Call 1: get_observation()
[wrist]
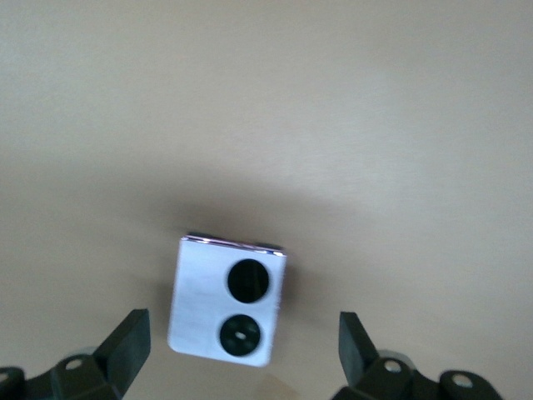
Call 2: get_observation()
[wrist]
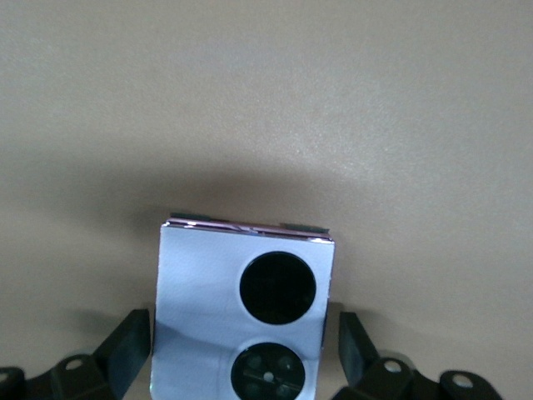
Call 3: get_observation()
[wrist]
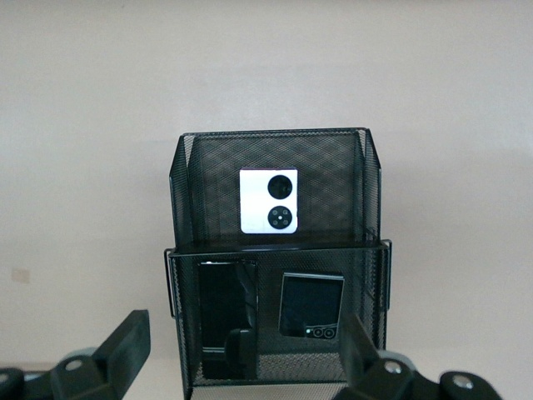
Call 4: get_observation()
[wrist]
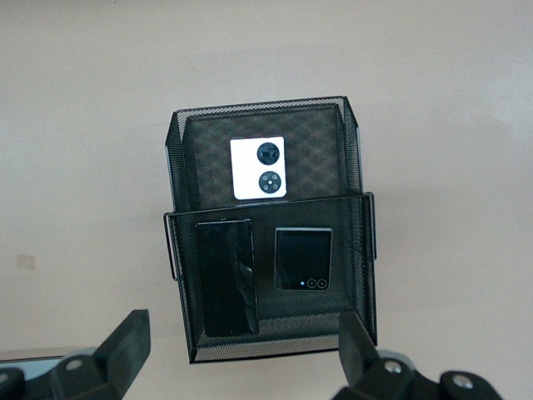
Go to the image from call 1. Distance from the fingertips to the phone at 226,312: 6.8 centimeters.
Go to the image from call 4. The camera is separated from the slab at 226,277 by 41.6 centimeters.
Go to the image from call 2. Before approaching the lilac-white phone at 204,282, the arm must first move 1.6 centimeters to the left and 2.9 centimeters up.
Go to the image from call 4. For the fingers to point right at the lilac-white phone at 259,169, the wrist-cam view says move up.
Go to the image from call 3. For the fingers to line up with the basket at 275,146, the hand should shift 2.4 centimeters to the right.
